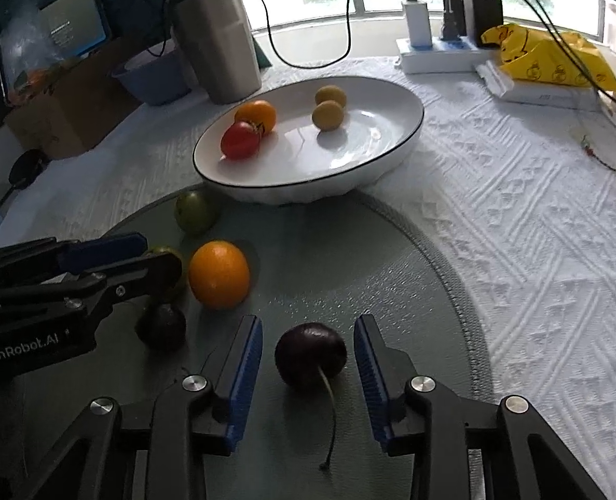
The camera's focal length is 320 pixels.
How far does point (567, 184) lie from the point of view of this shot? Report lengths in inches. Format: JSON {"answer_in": 6.3}
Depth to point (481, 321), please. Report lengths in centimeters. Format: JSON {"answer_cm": 12.9}
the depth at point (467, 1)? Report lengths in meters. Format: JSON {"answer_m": 0.245}
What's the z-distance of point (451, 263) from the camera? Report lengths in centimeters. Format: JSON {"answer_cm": 15.3}
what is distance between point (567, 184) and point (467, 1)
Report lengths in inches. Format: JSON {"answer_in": 9.9}
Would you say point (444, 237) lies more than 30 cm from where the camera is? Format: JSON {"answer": false}
